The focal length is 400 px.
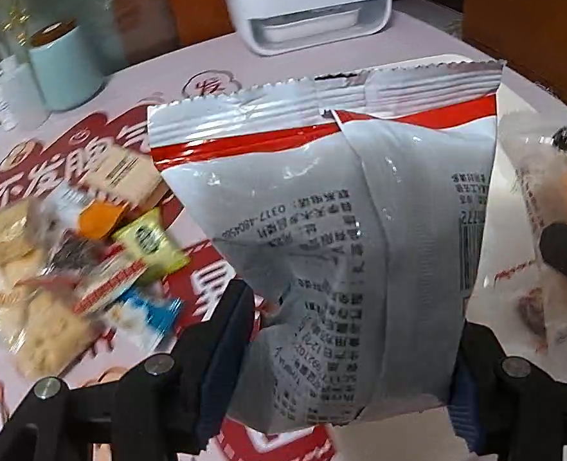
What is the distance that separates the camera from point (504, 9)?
5.151 ft

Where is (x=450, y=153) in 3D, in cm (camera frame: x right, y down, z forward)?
(3.4, -1.5, 7.4)

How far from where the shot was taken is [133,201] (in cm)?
38.3

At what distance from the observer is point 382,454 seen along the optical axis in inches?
8.45

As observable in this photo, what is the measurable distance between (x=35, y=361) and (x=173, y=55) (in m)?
0.567

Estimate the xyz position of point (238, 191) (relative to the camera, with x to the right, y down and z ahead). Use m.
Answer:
(-0.010, -0.008, 0.082)

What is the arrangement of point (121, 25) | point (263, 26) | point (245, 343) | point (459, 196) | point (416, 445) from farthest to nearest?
1. point (121, 25)
2. point (263, 26)
3. point (416, 445)
4. point (245, 343)
5. point (459, 196)

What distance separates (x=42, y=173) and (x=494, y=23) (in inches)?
85.02

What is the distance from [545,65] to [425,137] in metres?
2.059

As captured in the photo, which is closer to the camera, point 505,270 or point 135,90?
point 505,270

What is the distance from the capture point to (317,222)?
3.05 inches

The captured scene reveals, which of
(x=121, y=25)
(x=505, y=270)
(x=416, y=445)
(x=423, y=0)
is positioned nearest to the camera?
(x=416, y=445)

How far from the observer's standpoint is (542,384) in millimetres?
64

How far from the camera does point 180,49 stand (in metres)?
0.658

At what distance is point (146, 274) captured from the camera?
0.323 meters

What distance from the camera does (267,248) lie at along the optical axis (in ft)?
0.276

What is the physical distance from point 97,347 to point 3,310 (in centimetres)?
10.3

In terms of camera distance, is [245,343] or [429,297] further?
[245,343]

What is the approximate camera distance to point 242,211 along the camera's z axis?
0.083m

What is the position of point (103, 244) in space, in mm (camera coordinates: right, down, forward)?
(-170, 16, 347)

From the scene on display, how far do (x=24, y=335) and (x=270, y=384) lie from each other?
0.273 m

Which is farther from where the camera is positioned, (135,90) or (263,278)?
(135,90)

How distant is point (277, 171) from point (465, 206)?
1.54 inches
